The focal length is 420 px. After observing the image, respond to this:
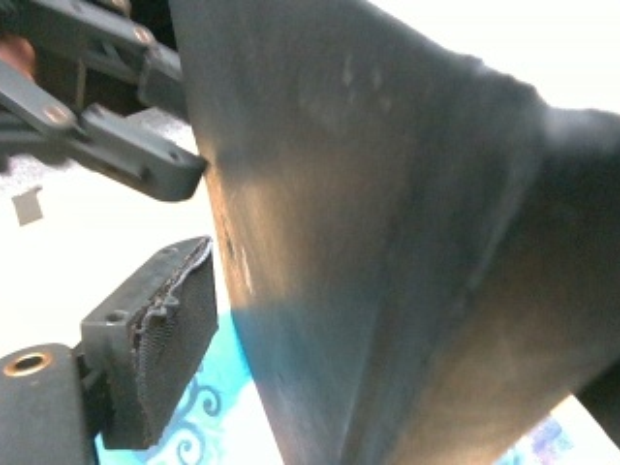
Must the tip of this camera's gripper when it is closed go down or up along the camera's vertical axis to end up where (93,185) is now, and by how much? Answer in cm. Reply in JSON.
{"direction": "up", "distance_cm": 5.4}

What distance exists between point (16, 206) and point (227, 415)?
1.011ft

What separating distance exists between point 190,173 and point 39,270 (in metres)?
0.269

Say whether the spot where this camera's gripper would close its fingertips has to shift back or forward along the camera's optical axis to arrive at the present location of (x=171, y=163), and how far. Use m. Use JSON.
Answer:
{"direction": "forward", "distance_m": 0.030}

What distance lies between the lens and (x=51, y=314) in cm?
31.5

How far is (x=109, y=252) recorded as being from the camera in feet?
1.154

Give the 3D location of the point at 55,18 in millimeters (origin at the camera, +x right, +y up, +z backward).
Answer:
(-95, 80, -162)

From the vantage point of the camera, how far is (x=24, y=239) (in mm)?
371

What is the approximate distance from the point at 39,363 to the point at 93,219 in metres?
0.355

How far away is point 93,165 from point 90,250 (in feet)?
0.793

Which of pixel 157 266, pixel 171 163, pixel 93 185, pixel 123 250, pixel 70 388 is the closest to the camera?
pixel 70 388

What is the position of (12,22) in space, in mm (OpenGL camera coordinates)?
(-109, 78, -160)

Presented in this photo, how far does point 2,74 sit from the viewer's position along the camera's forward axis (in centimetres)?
13.3

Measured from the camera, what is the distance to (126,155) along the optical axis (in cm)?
14.2

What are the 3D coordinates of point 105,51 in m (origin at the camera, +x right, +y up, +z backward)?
(-0.083, 0.074, -0.176)

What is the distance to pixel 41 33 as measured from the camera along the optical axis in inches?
6.51

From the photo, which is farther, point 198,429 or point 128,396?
point 198,429

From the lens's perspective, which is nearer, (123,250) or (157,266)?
(157,266)

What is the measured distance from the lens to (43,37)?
0.167 metres

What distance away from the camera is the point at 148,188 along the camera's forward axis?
14.9 centimetres

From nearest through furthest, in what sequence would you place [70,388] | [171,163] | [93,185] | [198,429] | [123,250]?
[70,388] → [171,163] → [198,429] → [123,250] → [93,185]

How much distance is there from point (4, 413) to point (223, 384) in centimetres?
19.2

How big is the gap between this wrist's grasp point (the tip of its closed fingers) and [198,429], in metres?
0.163

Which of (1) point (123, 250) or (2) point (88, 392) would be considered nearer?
(2) point (88, 392)

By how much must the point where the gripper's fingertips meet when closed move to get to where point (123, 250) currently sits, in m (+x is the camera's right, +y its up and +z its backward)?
(-0.168, -0.007, -0.241)

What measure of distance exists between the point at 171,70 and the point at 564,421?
27.2cm

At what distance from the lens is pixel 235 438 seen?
0.723 ft
